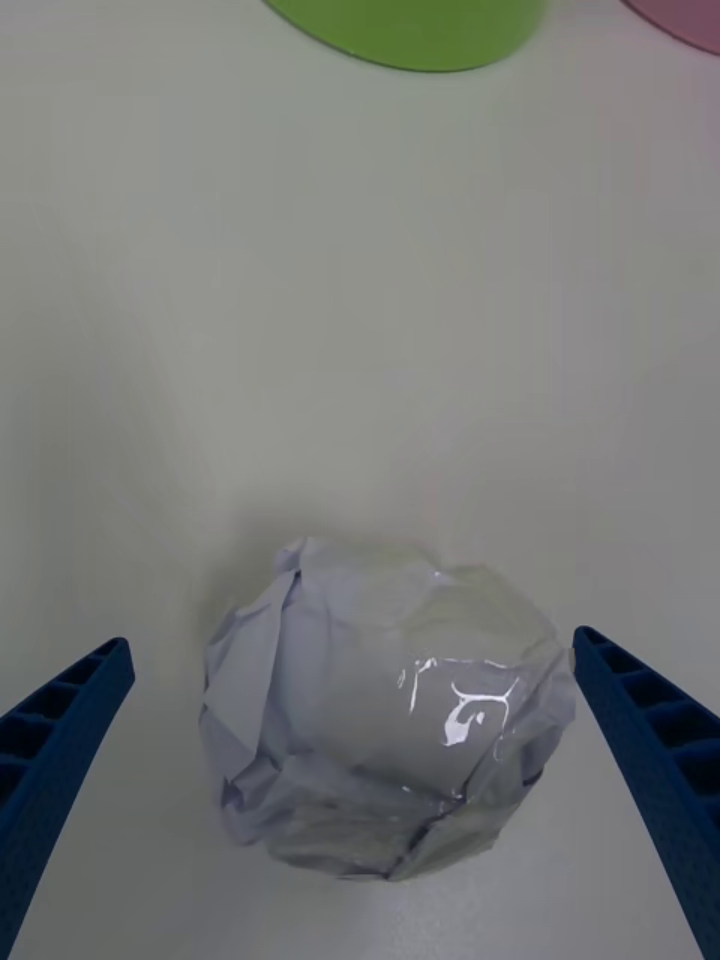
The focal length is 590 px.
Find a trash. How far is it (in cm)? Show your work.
Location: (351, 708)
Edges: (205, 696), (563, 730)
Span in pixels = √((563 - 205)² + (730 - 696)²) = 360 px
Actual span ≈ 7.2 cm
Depth = focal length · actual span / span in pixels = 590 · 7.2 / 360 = 11.8 cm
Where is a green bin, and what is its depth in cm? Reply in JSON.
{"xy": [408, 35], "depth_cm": 22.6}
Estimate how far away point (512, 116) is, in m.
0.244
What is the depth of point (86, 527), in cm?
15.9
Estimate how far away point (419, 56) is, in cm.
23.5
